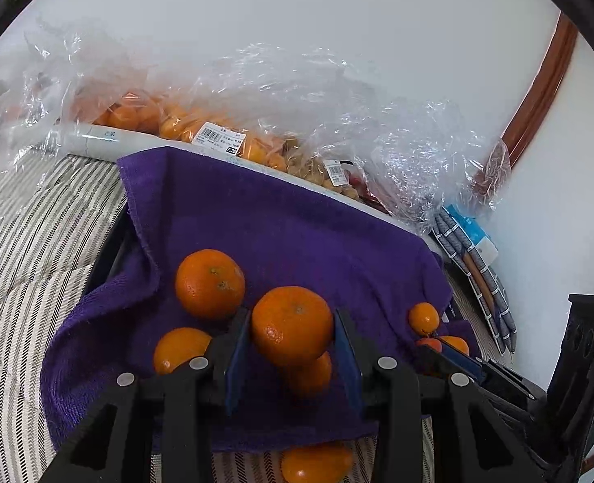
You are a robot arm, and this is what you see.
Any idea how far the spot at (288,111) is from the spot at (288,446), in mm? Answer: 350mm
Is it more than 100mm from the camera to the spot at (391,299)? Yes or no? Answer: yes
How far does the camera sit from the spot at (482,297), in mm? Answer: 321mm
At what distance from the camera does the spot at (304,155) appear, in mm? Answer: 304mm
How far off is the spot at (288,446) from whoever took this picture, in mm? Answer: 84mm
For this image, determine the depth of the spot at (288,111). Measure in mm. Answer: 309mm
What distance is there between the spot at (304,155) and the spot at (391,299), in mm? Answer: 199mm
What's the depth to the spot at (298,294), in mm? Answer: 114mm
